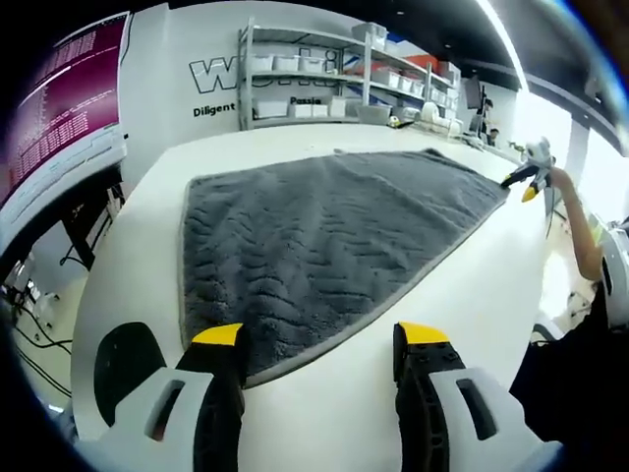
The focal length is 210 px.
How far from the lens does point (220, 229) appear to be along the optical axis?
19.7 cm

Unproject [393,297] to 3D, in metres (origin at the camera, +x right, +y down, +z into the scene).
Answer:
(0.056, 0.046, 0.144)

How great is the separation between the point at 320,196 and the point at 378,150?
37.4 centimetres

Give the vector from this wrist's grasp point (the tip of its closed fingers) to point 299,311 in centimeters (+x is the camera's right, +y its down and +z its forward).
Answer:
(-1.0, -0.1, 0.6)

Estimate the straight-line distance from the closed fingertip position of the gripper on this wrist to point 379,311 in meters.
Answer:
0.046

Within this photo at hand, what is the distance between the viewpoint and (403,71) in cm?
293.7

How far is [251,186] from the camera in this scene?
281 millimetres

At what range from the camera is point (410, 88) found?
2610 mm

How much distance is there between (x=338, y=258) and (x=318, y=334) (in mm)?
71

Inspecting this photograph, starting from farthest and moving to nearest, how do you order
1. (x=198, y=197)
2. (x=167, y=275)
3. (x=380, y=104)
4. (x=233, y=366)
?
(x=380, y=104) > (x=198, y=197) > (x=167, y=275) > (x=233, y=366)

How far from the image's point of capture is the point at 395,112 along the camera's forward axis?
2.956 m

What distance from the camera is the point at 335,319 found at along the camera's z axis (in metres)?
0.128

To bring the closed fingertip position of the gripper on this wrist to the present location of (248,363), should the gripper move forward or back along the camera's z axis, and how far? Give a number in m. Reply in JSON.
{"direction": "back", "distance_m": 0.026}

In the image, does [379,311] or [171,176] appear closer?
[379,311]

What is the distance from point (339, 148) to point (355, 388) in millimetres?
529

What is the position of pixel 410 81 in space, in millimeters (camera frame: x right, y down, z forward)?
(1532, -2578, 2524)

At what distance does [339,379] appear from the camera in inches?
3.81

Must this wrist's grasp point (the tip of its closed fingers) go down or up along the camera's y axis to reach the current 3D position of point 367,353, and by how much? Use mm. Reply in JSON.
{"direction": "down", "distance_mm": 21}

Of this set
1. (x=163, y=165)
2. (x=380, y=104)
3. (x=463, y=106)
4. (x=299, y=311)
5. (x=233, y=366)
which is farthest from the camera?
(x=463, y=106)

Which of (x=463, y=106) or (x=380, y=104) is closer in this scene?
(x=380, y=104)

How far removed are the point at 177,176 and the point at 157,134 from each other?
225.0cm

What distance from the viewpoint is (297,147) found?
0.526 meters

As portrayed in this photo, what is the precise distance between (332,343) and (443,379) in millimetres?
73

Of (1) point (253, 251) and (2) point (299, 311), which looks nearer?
(2) point (299, 311)

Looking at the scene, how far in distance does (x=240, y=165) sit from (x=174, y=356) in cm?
38.5

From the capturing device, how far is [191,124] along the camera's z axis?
74.24 inches

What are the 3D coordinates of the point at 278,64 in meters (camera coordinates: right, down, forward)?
(-0.448, -1.909, 1.716)
